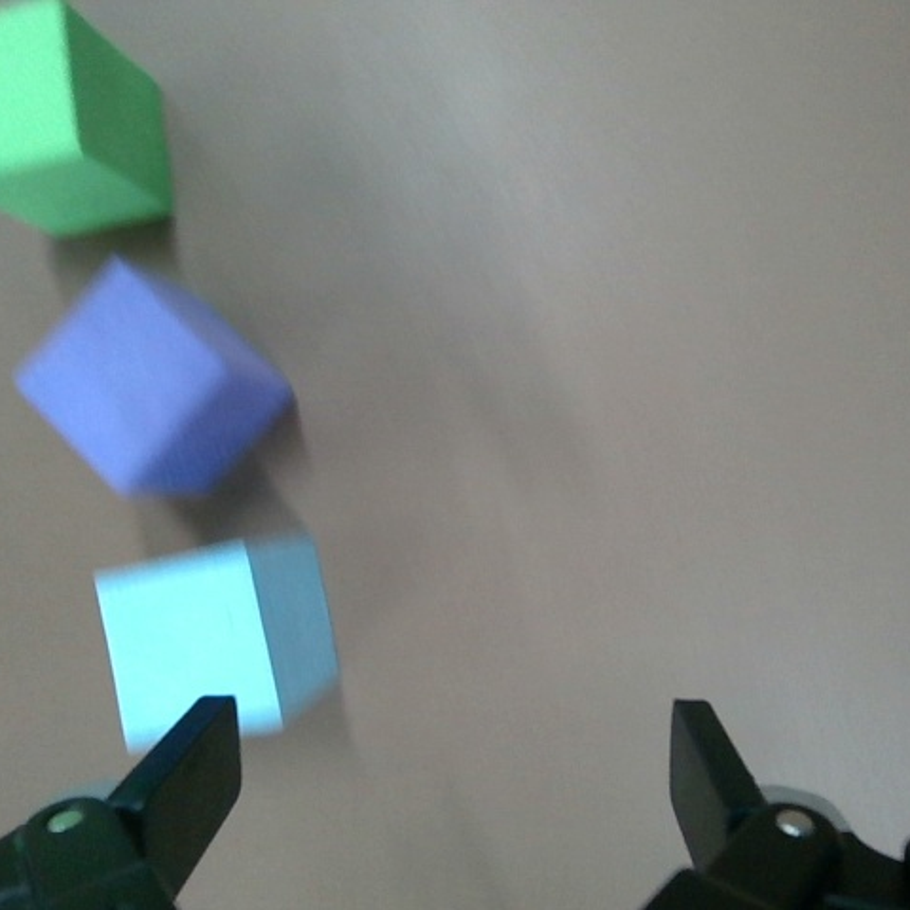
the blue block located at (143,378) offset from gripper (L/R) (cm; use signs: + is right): -11.7
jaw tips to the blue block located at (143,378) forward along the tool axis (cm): 10.4
